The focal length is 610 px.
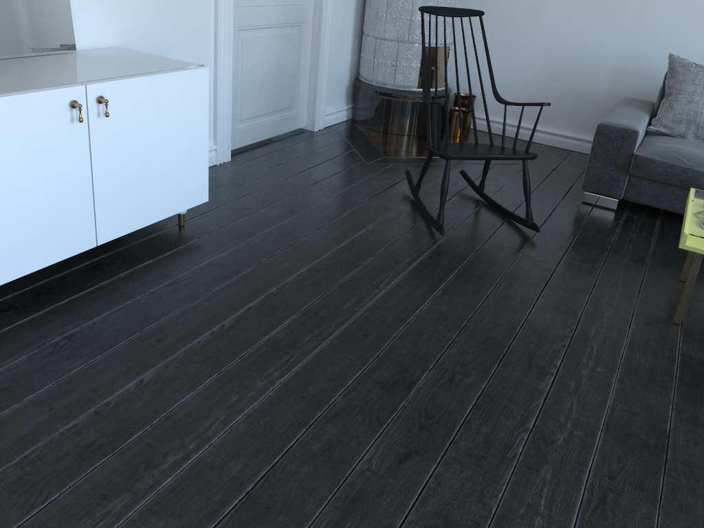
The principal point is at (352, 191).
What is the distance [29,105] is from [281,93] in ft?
7.53

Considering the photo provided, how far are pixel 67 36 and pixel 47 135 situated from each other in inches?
28.7

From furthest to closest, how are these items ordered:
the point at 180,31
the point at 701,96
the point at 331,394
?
1. the point at 701,96
2. the point at 180,31
3. the point at 331,394

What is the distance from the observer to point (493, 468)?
159cm

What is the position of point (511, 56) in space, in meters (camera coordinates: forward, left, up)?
(4.64, -1.22, 1.03)

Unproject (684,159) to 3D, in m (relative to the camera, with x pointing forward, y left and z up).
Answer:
(3.23, -1.77, 0.17)

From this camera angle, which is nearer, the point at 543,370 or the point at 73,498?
the point at 73,498

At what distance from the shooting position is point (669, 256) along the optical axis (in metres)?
2.93

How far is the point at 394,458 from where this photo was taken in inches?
62.6

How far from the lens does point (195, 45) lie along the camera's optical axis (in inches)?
127

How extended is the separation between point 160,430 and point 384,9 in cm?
342

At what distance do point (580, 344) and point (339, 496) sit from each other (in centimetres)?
112

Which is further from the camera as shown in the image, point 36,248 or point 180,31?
point 180,31

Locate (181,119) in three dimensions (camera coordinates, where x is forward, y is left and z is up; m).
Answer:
(2.49, 0.70, 0.30)

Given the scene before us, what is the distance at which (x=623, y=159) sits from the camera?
3.34 m

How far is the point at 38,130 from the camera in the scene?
76.7 inches

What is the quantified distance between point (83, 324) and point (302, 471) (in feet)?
3.11

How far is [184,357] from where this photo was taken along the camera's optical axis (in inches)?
74.9

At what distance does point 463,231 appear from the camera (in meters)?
3.00

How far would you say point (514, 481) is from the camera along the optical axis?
1.55m

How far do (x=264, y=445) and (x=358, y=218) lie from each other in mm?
1551

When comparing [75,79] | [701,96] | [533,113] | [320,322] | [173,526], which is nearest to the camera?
[173,526]

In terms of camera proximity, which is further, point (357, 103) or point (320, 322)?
point (357, 103)
